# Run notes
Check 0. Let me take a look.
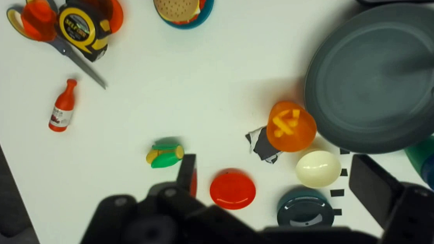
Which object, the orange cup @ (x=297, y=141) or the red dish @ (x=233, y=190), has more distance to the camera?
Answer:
red dish
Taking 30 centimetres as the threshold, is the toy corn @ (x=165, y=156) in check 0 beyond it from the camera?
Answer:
yes
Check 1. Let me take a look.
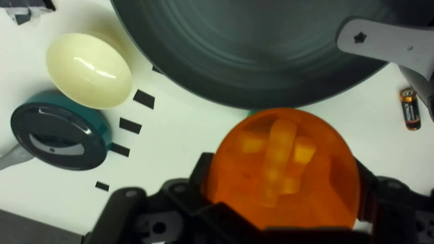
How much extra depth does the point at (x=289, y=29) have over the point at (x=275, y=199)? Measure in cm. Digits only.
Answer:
11.8
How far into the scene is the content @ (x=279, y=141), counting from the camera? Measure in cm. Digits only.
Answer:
14.1
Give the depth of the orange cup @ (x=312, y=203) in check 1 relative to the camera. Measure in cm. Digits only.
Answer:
14.2
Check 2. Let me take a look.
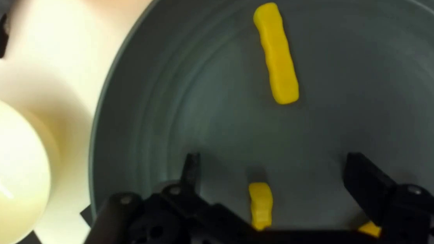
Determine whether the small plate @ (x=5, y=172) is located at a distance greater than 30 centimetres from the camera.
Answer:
no
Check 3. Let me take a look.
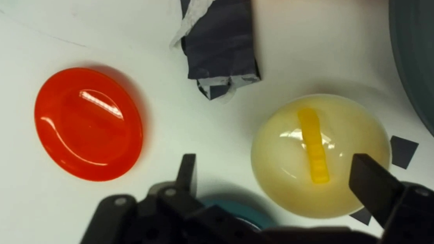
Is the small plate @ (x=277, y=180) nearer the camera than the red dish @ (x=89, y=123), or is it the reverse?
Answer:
small plate
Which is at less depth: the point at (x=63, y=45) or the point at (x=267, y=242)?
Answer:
point at (x=267, y=242)
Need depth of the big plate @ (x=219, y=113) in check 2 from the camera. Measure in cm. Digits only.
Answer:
16.7
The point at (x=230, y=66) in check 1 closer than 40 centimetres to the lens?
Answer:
yes
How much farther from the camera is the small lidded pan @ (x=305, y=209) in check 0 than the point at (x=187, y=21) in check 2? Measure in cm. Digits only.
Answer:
42.9
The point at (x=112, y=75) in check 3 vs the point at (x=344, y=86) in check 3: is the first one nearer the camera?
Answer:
no
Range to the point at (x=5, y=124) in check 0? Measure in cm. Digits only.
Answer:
60.5
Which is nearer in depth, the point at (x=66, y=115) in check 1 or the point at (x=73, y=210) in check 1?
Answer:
point at (x=66, y=115) in check 1
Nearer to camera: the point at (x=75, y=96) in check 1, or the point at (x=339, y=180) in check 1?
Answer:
point at (x=339, y=180) in check 1
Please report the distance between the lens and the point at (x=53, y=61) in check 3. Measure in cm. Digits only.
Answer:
23.7
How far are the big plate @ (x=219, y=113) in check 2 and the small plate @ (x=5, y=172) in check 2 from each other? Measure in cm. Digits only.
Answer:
13.8
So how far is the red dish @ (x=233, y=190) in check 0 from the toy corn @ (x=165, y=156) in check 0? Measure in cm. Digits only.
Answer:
16.8
